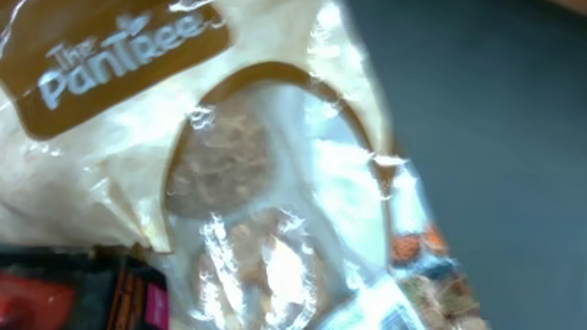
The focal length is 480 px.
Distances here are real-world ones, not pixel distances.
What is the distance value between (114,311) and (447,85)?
15.9cm

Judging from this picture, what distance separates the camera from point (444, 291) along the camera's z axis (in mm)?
187

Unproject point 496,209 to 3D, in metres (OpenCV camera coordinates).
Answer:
(0.095, 0.021, 0.217)

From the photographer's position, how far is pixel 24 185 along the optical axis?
0.147 m

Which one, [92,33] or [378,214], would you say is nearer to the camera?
[92,33]

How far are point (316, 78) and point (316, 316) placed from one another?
86 millimetres

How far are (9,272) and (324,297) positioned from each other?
0.106 meters

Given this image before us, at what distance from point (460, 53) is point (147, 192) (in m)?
0.142

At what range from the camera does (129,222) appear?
0.496ft

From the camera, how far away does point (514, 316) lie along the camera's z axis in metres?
0.223

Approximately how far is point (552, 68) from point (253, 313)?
0.566ft

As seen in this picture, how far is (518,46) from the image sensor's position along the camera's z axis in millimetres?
211

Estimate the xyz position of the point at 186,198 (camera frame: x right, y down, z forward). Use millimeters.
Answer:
(-34, 11, 156)

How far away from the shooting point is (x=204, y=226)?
0.158m

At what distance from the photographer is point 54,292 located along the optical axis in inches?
6.13

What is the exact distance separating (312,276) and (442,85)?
0.101m

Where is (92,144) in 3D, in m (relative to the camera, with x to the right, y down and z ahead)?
(-0.060, -0.006, 0.147)

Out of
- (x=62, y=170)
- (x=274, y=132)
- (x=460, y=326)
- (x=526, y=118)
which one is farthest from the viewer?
(x=526, y=118)

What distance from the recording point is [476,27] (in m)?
0.206

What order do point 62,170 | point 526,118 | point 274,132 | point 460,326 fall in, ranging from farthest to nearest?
point 526,118
point 460,326
point 274,132
point 62,170

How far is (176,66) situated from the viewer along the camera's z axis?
0.508 feet

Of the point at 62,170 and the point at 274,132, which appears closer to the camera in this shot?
the point at 62,170

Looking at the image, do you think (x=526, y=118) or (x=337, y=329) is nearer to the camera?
(x=337, y=329)
